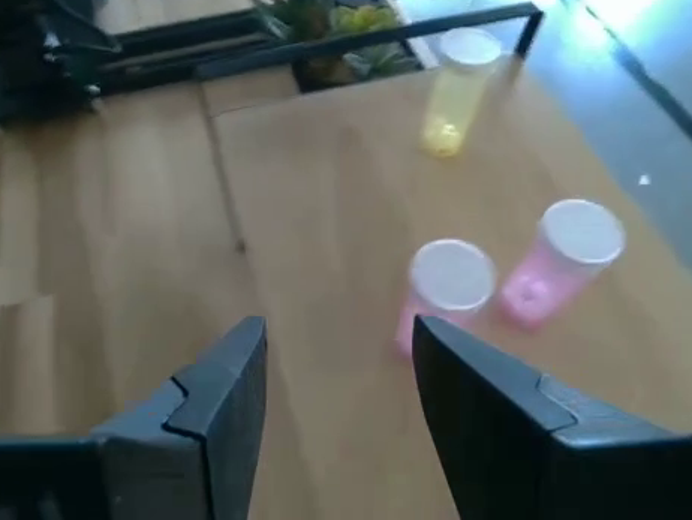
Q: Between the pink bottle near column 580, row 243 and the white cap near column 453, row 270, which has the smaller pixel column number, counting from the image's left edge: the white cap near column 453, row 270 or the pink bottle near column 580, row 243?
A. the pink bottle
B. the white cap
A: B.
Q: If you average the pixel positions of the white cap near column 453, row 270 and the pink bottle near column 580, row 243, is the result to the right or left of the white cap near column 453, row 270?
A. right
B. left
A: A.
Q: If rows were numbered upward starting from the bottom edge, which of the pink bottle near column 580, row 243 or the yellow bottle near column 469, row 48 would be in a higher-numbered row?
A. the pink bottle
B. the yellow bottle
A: B.
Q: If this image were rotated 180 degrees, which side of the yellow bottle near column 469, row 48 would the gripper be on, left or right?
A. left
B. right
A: B.
